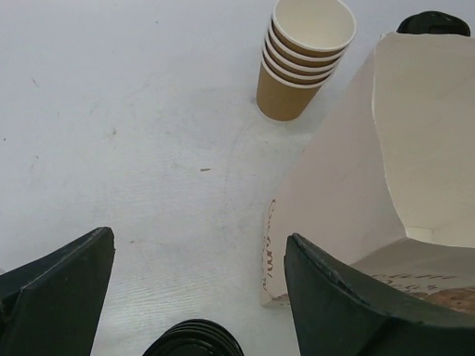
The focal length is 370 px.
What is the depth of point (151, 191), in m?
0.431
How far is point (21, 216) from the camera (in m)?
0.403
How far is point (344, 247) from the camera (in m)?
0.199
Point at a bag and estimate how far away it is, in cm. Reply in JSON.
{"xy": [436, 136], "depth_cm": 27.3}
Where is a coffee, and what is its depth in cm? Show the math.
Location: (432, 22)
Endpoints: (403, 21), (467, 24)
Size in pixels = √((467 − 403)² + (24 − 21)²) = 64 px
Actual size ≈ 7.4 cm
Distance = focal length × actual size ÷ size in pixels = 370 × 7.4 ÷ 64 = 42.8 cm
